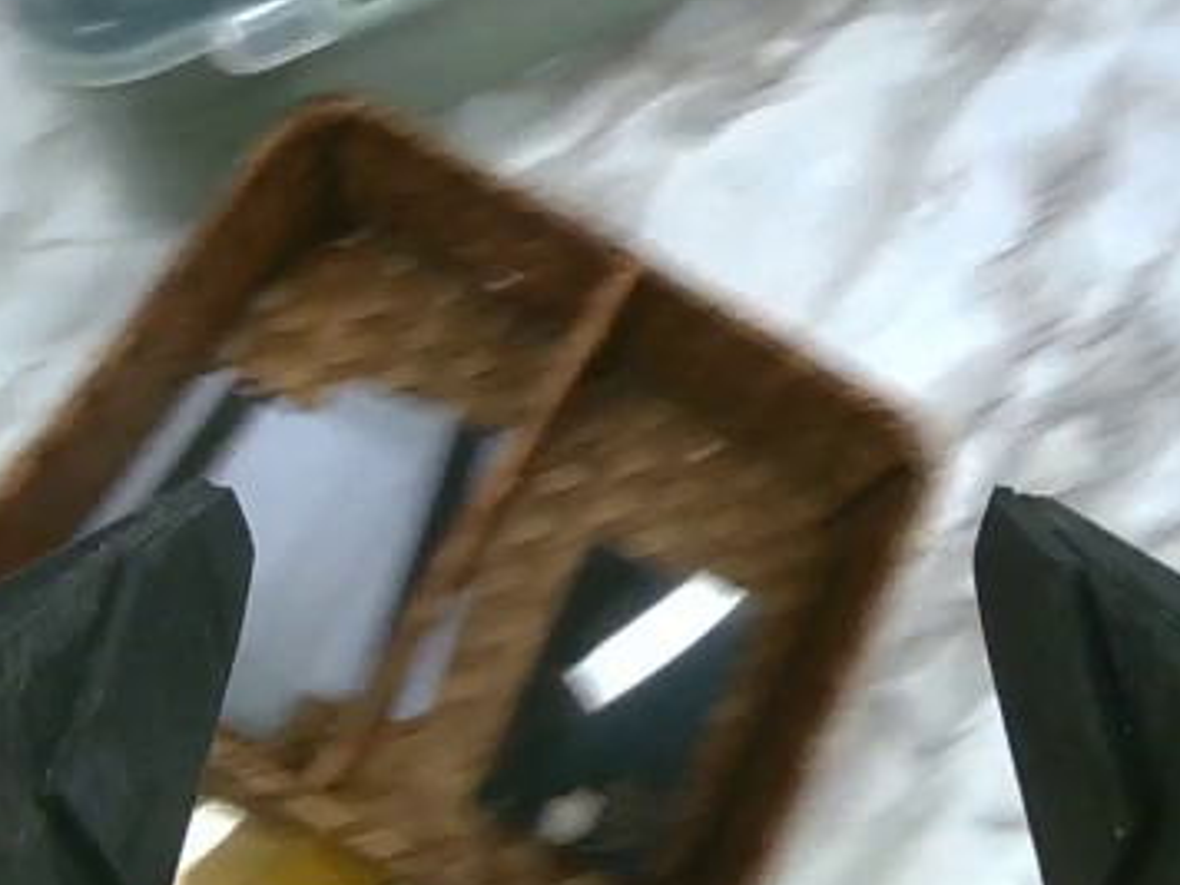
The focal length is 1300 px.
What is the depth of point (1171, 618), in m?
0.101
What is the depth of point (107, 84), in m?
0.286
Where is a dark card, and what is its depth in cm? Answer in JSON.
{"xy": [644, 644], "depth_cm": 37.4}
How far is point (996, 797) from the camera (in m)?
0.383
